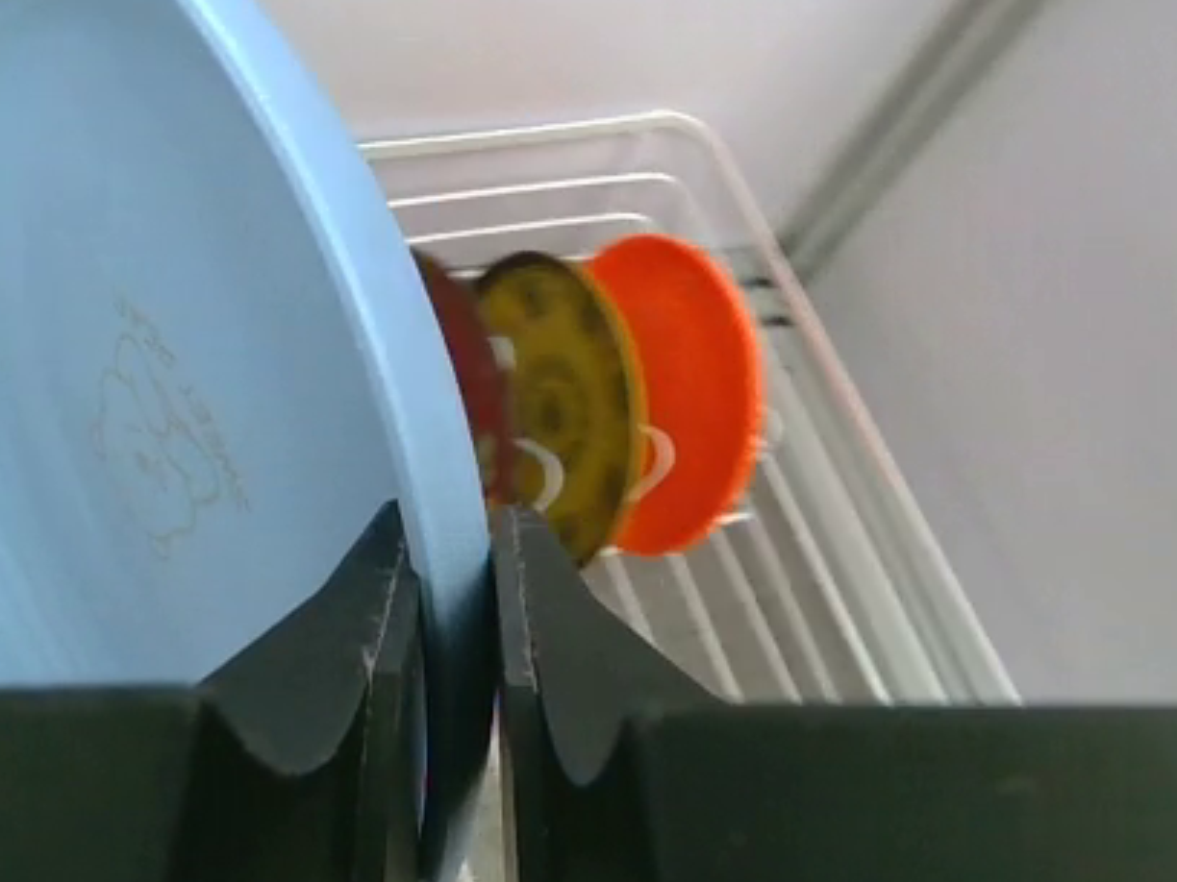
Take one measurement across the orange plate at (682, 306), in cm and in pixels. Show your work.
Physical size: about 13.7 cm
Opposite edges: (668, 238), (697, 539)
Apparent size = sqrt((697 - 668)^2 + (539 - 238)^2) = 302 px
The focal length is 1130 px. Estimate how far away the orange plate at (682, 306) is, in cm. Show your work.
Distance = focal length * physical size / apparent size = 1130 * 13.7 / 302 = 51.3 cm
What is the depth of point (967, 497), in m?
0.637
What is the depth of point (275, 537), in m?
0.189
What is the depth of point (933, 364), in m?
0.648
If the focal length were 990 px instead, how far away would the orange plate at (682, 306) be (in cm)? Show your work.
Distance = focal length * physical size / apparent size = 990 * 13.7 / 302 = 44.9 cm
